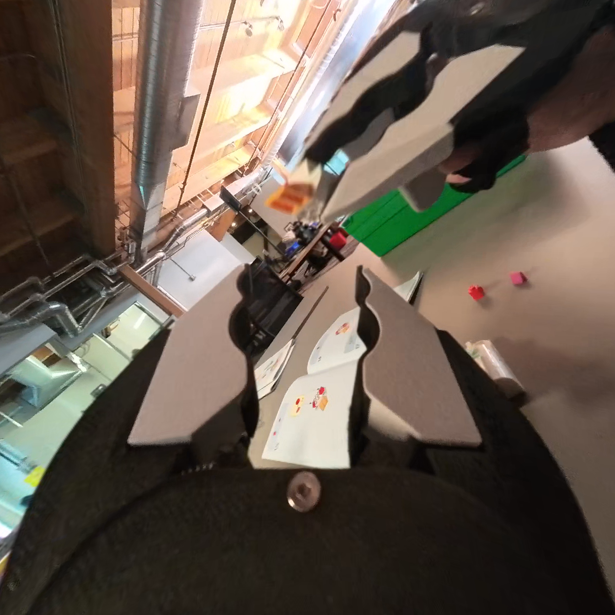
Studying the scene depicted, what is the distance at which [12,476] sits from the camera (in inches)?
194.70

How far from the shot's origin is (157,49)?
2.190m

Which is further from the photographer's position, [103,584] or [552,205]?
[552,205]

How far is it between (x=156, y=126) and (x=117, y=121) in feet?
2.260

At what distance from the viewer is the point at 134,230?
4.447 m

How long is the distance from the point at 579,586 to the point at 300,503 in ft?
0.143

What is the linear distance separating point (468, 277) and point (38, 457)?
7.127 m

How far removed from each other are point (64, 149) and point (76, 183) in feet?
1.621

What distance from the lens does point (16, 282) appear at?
390.7 cm

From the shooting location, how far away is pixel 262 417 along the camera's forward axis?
0.448 meters

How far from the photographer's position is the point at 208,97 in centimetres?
348.8

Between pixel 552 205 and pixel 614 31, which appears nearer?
pixel 614 31

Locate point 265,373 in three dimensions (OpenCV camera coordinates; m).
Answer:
(-0.086, 0.133, 0.591)

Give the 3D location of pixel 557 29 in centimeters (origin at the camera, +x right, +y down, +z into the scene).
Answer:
(9.7, -10.8, 10.6)

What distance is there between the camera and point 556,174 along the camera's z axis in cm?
28.9

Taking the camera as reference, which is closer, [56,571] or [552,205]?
[56,571]

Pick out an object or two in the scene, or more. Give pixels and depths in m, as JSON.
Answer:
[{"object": "red brick", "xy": [476, 292], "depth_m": 0.243}, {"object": "pink brick", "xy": [518, 278], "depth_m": 0.219}, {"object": "open instruction booklet", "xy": [317, 416], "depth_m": 0.297}, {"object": "grey table", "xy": [557, 324], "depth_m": 0.175}]

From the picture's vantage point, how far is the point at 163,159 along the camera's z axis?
3.251 metres
